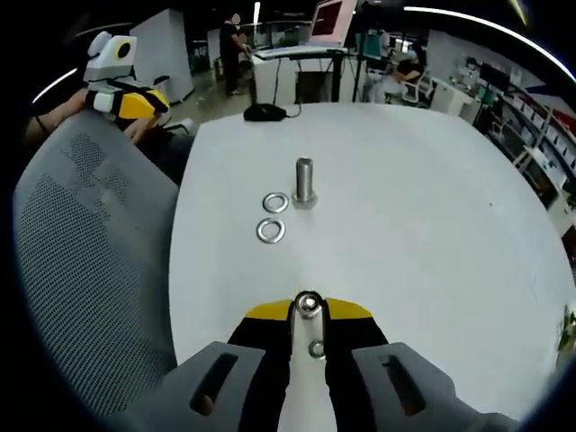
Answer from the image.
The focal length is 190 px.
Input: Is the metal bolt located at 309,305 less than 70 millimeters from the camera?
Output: No
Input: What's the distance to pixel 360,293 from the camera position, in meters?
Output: 0.18
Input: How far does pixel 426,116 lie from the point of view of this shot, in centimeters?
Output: 54
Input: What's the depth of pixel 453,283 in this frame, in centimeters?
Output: 18
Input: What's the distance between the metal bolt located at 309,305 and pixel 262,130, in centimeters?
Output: 38
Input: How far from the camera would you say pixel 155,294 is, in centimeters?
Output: 17
